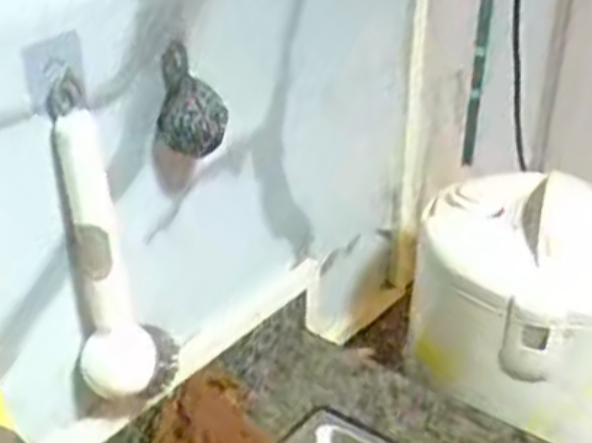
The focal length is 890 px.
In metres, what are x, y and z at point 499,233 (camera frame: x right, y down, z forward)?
(0.225, 0.013, 0.972)

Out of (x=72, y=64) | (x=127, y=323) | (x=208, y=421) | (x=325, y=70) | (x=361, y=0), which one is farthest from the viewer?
(x=325, y=70)

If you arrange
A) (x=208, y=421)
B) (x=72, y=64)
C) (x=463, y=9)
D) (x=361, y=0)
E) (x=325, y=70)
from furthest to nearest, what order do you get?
(x=463, y=9)
(x=325, y=70)
(x=361, y=0)
(x=208, y=421)
(x=72, y=64)

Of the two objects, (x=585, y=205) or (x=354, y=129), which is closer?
(x=585, y=205)

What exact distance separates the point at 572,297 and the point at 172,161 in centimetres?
55.2

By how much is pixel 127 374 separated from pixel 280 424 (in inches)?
7.96

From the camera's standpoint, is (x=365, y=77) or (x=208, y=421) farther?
(x=365, y=77)

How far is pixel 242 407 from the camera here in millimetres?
850

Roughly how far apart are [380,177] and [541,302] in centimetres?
26.8

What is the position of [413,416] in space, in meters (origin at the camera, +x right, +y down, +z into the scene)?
(0.114, 0.190, 0.856)

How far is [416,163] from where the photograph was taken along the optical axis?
1132 millimetres

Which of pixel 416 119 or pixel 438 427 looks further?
pixel 416 119

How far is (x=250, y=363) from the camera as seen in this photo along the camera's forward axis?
887 millimetres

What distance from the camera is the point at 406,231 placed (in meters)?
1.174

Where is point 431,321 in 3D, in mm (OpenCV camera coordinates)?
(146, 108, 952)

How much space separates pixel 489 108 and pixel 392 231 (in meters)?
1.118

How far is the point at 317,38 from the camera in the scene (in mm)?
1065

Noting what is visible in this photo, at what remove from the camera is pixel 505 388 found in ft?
2.952

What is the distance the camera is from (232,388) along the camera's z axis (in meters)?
0.857

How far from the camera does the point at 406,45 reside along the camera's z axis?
3.405 feet

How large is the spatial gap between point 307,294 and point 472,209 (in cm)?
21.9

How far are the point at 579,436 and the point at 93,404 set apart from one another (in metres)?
0.495

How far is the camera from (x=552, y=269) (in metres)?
1.043
